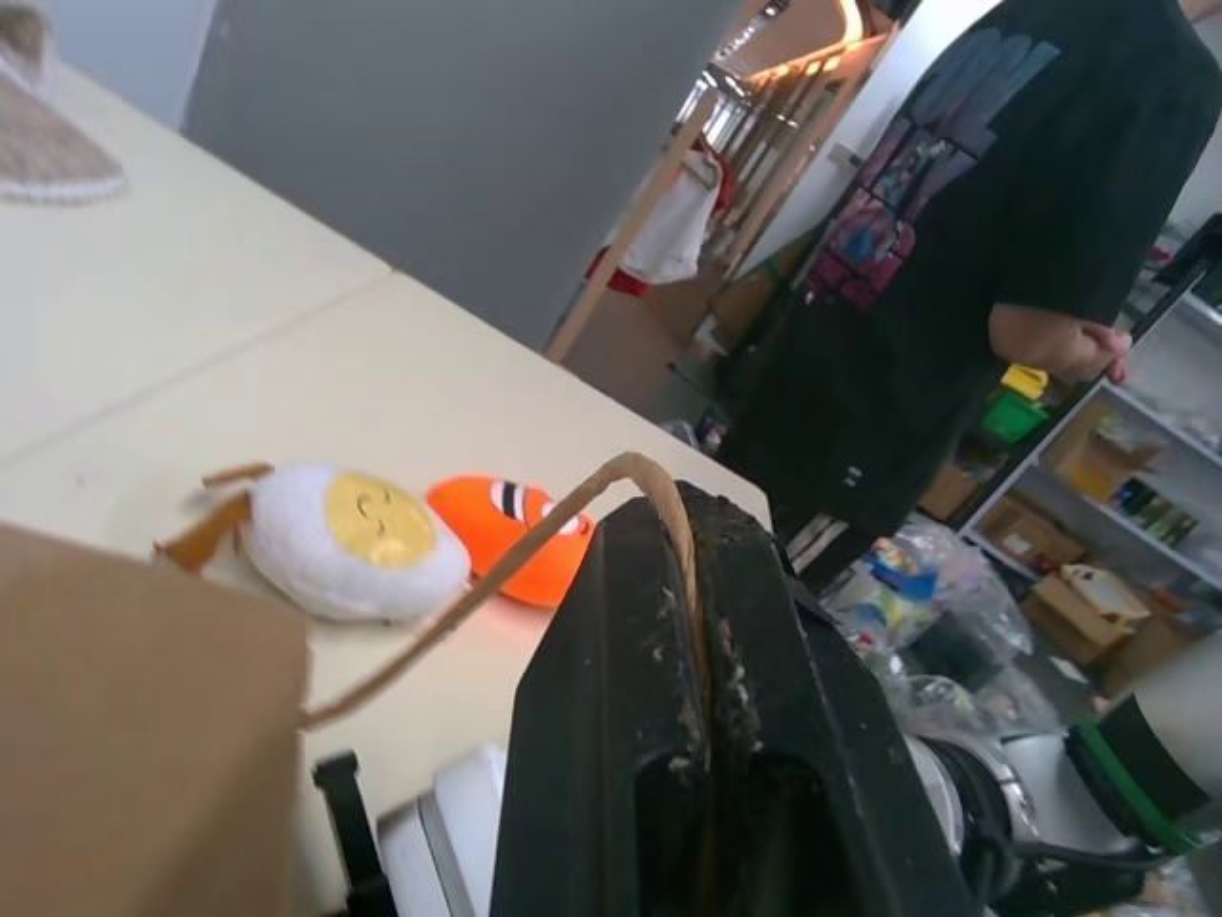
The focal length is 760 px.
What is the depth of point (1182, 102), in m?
0.762
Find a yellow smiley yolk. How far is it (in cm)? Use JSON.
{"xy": [375, 520], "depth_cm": 30.8}
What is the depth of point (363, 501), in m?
0.310
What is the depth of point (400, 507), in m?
0.322
